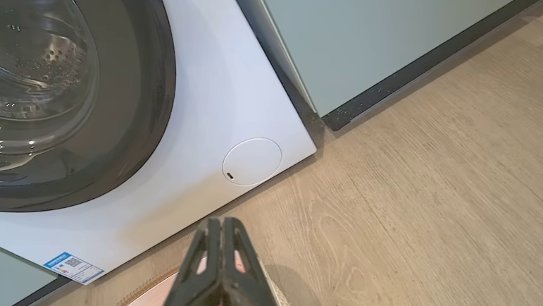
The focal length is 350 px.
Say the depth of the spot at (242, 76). It's about 53.5 centimetres away.
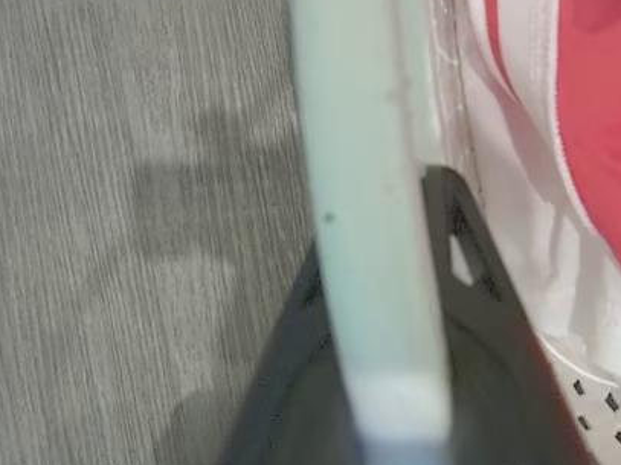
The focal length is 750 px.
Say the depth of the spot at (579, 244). It's about 16.9 centimetres away.
